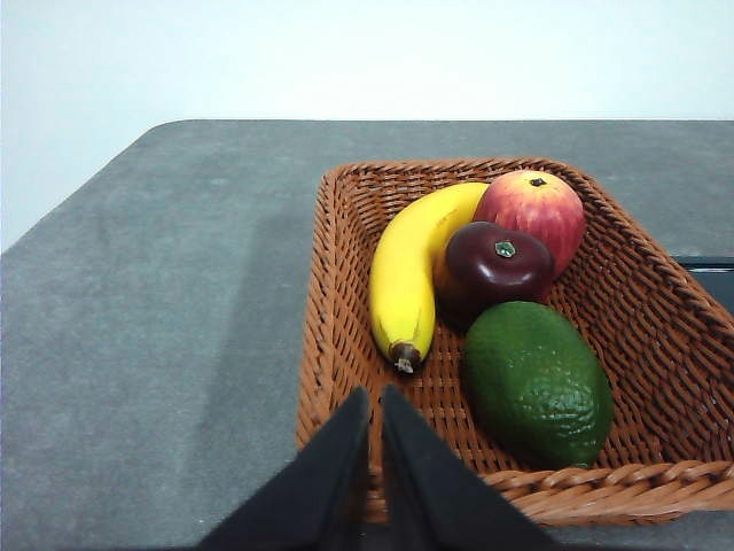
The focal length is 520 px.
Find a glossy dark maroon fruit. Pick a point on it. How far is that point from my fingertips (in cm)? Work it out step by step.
Where the fingertips would meet: pixel (379, 401), depth ≈ 12.3 cm
Glossy dark maroon fruit: pixel (499, 263), depth ≈ 27.0 cm
Forward = object depth − fingertip depth = 27.0 − 12.3 = 14.7 cm
Right of the fingertips ≈ 6.3 cm
Down from the fingertips ≈ -3.6 cm
Distance = √(forward² + right² + down²) = √(14.7² + 6.3² + (-3.6)²) = 16.4 cm
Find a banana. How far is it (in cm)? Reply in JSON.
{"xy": [407, 270], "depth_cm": 29.5}
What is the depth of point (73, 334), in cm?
32.2
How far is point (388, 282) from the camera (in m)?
0.286
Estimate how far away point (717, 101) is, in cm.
70.4
